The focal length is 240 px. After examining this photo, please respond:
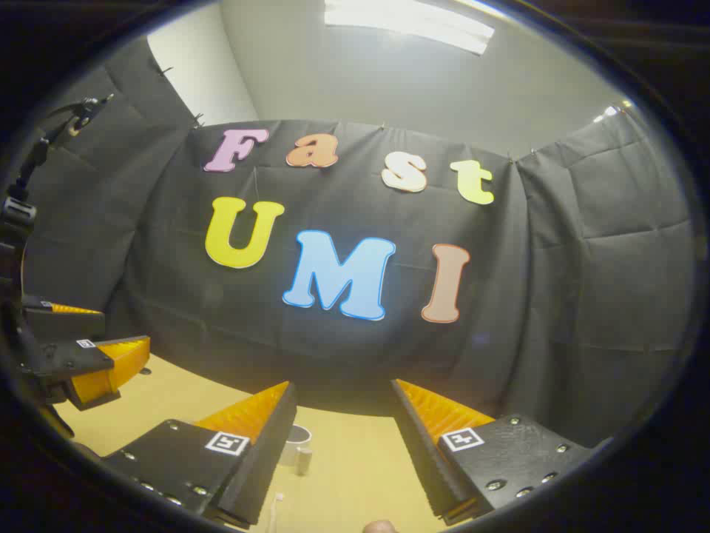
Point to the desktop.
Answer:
[356,466]

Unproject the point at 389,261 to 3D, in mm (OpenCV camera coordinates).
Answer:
(118, -19, 806)

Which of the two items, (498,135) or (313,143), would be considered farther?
(498,135)

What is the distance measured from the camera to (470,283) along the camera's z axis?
79.3 cm

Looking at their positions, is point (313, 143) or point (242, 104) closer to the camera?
point (313, 143)

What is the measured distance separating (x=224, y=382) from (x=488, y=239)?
3.949ft

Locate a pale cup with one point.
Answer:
[295, 443]

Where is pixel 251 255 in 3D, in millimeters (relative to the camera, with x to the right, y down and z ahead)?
(-374, -49, 805)

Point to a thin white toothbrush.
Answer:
(273, 514)

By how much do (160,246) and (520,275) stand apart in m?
1.504

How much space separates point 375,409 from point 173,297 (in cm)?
91.1

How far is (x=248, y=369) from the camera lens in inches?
28.07

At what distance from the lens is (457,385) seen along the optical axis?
2.288 feet

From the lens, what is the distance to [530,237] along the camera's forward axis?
2.728ft

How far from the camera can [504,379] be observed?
0.682 m

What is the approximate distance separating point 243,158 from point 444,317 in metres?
1.131

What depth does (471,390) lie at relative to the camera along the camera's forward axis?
684 millimetres

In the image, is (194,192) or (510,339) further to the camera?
(194,192)

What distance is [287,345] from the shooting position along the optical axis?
739 mm

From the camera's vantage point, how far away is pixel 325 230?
0.834m
